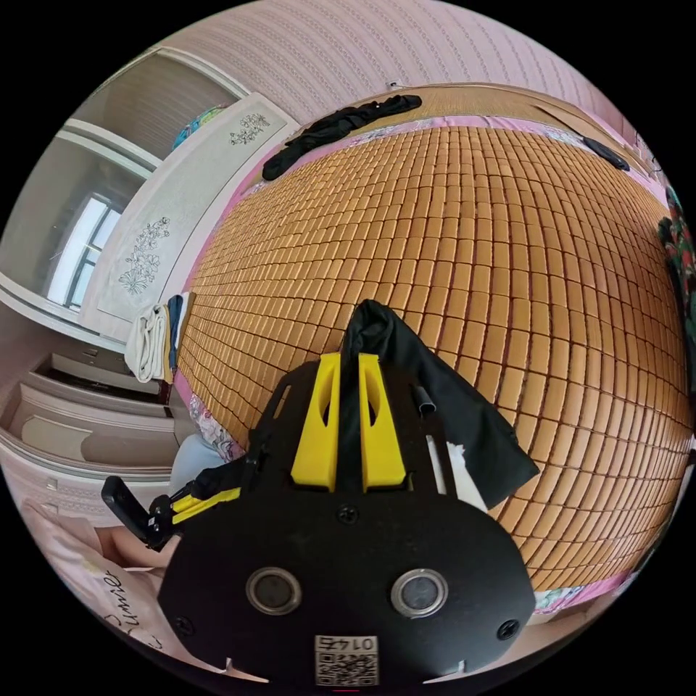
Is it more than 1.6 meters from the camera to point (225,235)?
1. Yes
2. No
2
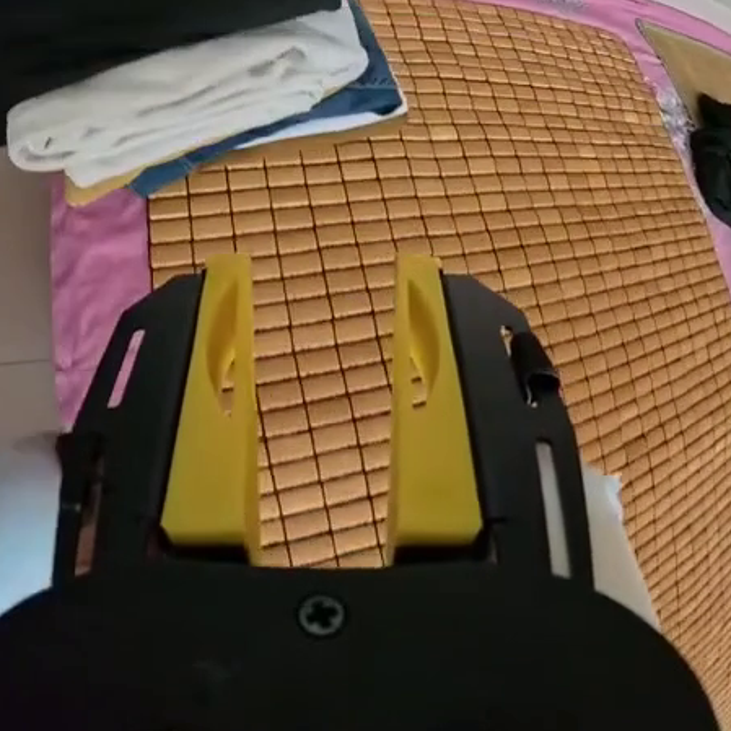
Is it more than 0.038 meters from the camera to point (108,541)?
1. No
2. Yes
2
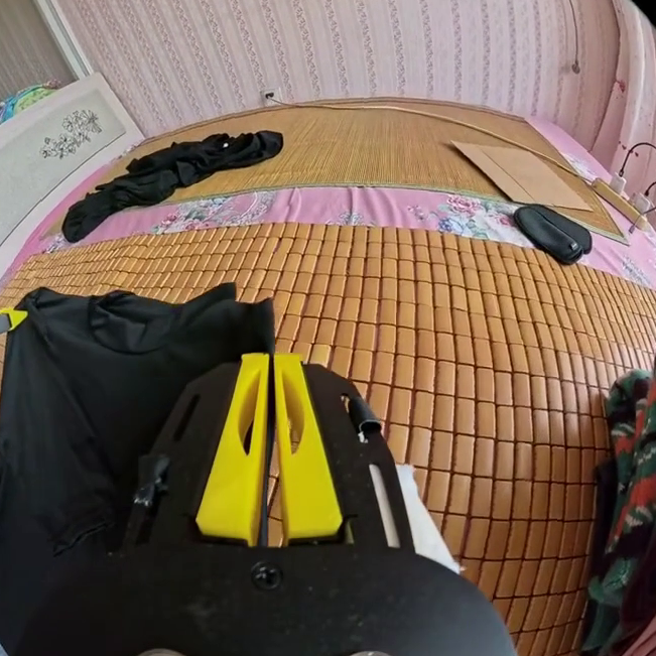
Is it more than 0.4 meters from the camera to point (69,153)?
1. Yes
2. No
1
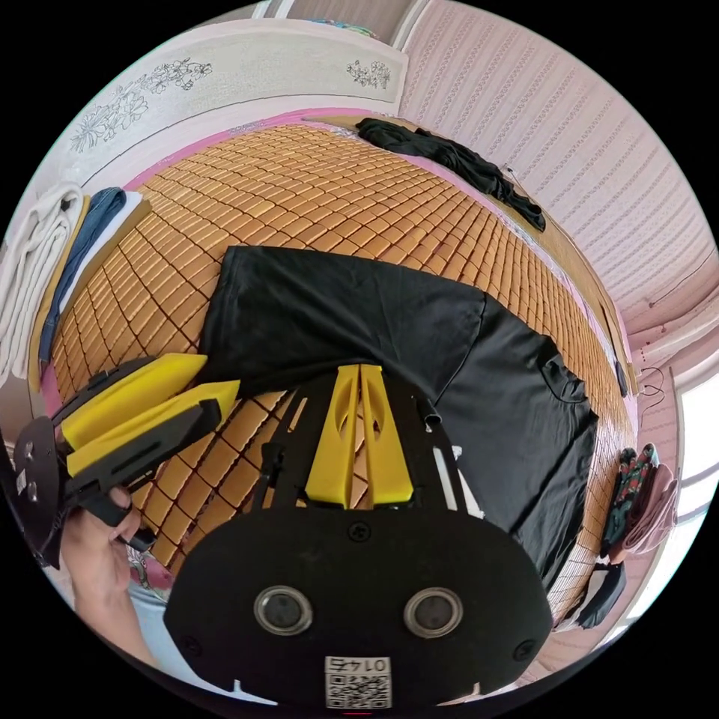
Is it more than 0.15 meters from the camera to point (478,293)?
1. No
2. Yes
2
